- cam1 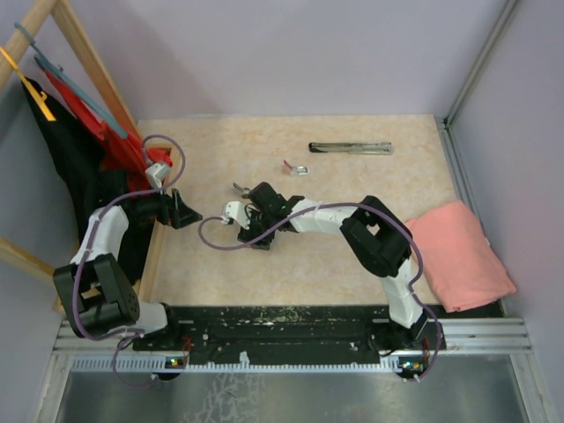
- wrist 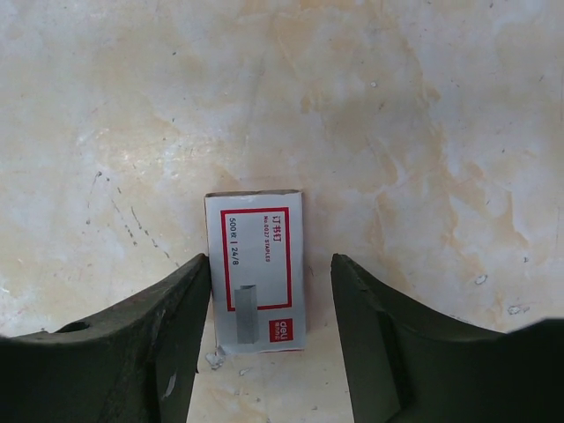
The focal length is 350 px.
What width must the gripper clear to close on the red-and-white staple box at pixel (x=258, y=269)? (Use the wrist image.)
The red-and-white staple box at pixel (x=258, y=269): about 3.7 cm.

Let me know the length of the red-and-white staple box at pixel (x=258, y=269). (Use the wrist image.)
close to 6.8 cm

